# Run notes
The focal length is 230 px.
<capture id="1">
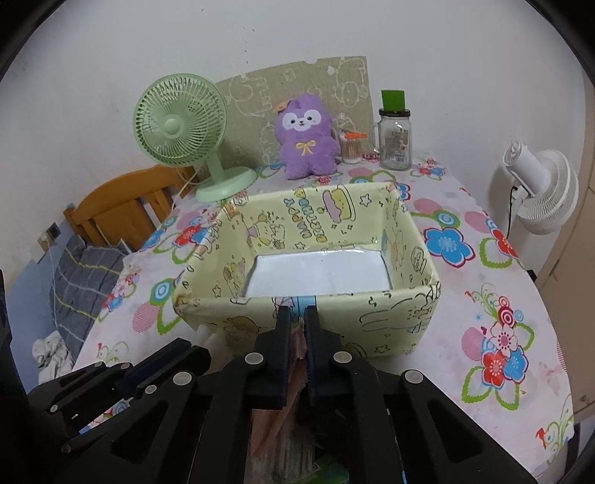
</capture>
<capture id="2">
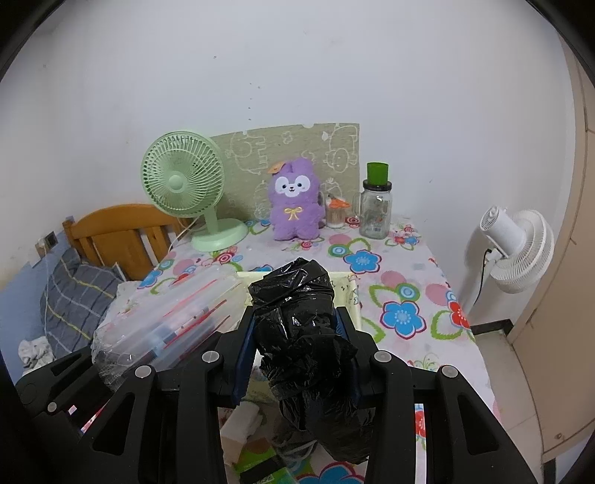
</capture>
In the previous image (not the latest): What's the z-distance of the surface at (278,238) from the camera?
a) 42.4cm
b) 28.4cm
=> b) 28.4cm
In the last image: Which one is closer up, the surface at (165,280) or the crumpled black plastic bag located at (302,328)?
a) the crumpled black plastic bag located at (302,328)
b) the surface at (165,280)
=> a) the crumpled black plastic bag located at (302,328)
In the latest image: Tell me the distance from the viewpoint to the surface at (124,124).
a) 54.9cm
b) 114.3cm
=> a) 54.9cm
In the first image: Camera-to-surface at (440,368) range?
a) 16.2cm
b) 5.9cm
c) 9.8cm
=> a) 16.2cm
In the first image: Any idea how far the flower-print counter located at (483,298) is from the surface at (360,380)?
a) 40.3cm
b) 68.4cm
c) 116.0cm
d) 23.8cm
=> d) 23.8cm
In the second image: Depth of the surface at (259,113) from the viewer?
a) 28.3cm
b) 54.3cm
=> b) 54.3cm
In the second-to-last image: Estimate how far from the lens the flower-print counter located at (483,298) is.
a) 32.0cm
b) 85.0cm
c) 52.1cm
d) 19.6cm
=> d) 19.6cm
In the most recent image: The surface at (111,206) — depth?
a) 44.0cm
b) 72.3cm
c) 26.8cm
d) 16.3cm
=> b) 72.3cm
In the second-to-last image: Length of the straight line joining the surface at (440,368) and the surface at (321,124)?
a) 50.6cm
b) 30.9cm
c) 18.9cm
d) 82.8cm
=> a) 50.6cm
